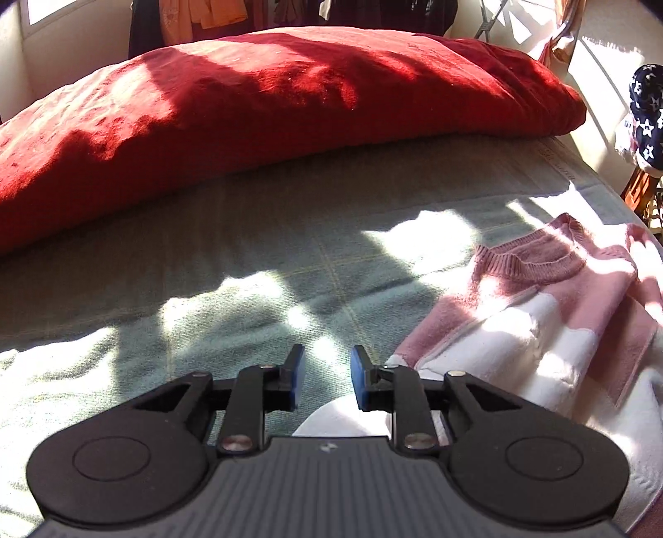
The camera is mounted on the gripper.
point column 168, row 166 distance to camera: 0.31 m
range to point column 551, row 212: 0.37 m
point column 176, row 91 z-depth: 0.32 m
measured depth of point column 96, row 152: 0.27 m
